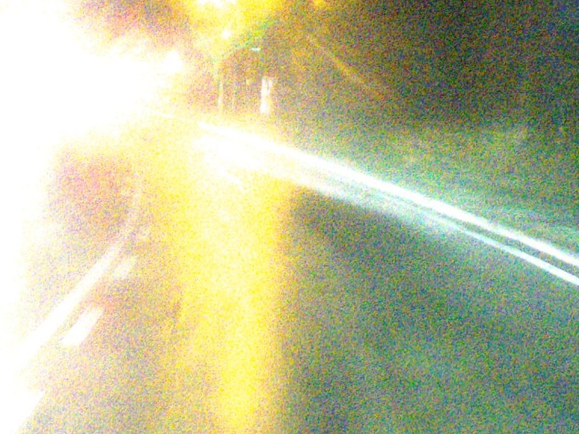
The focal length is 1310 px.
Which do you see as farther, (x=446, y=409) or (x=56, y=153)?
(x=56, y=153)

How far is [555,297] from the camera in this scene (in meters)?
10.4

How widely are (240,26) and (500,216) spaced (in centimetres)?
5624

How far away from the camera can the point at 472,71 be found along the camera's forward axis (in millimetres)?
26871

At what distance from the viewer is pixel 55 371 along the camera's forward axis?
291 inches

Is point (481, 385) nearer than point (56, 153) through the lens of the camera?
Yes

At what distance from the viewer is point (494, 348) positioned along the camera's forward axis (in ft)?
27.2

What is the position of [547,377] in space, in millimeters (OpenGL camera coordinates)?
(1412, -836, -7222)

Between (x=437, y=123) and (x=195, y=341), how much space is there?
58.9ft

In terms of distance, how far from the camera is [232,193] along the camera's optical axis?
21.2 meters

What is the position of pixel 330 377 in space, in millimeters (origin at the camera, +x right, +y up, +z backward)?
(223, -829, -7220)

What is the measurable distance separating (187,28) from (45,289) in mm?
61048

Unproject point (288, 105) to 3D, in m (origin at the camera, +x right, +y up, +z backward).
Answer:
(-0.05, 3.25, -39.95)

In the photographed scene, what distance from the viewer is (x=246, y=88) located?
6325 cm

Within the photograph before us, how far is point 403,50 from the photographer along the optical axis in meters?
30.1

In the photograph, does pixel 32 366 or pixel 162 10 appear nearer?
pixel 32 366

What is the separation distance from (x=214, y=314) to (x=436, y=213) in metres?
8.41

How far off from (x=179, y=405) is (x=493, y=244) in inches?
302

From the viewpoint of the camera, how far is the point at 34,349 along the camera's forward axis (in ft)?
27.0

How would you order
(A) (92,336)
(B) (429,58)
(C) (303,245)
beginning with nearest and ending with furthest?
1. (A) (92,336)
2. (C) (303,245)
3. (B) (429,58)

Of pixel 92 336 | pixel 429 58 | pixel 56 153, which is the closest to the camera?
pixel 92 336

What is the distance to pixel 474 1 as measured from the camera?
2807 centimetres

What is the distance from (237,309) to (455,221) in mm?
7194
